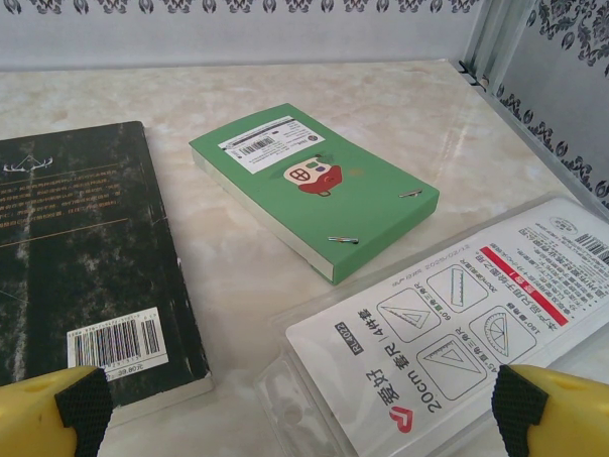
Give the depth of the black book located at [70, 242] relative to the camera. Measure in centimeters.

20.4 cm

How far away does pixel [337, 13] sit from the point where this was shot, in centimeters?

41.4 cm

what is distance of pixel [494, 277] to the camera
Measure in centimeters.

21.3 cm

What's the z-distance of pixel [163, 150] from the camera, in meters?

0.290 m

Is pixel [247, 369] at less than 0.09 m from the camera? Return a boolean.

False

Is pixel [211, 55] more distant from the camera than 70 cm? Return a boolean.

False

